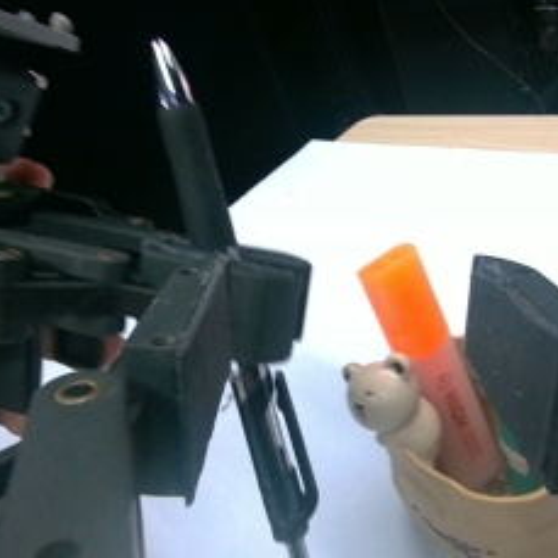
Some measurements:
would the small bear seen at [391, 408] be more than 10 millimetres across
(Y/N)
Y
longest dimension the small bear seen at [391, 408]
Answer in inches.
roughly 1.4 inches
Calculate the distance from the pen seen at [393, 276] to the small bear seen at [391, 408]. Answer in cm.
roughly 4.6 centimetres
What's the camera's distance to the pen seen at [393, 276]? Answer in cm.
roughly 18.9 centimetres
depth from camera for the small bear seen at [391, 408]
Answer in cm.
roughly 18.3 centimetres
